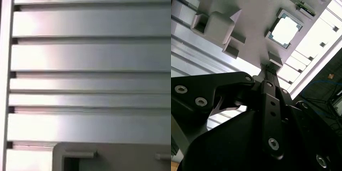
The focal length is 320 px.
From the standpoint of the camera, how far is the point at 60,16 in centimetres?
37.1

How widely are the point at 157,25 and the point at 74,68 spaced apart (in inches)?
4.03

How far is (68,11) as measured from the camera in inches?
14.60

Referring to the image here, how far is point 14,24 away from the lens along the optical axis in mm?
377

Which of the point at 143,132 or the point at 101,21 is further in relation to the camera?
the point at 101,21

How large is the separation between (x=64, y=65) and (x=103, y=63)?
0.043m

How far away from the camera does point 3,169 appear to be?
34.6cm

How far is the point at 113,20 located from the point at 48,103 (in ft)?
0.385

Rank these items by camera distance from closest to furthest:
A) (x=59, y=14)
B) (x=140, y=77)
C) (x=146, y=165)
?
(x=146, y=165), (x=140, y=77), (x=59, y=14)

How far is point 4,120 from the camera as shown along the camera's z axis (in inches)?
13.98

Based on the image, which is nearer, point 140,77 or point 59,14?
point 140,77

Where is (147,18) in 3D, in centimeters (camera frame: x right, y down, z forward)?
(6.8, -7.3, 35.8)

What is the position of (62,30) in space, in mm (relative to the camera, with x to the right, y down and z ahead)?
(-26, -61, 368)

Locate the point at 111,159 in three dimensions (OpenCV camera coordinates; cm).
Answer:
(2.7, 7.7, 32.9)

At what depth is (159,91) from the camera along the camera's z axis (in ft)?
1.128

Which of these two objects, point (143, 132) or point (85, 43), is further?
point (85, 43)

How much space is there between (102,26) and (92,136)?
0.122 m

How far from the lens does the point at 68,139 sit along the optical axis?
343 millimetres

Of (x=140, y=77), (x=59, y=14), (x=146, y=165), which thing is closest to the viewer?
(x=146, y=165)

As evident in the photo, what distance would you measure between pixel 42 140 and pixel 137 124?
0.344ft

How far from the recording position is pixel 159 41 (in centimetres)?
35.3

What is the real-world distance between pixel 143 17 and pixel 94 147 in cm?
15.2

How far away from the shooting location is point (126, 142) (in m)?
0.335
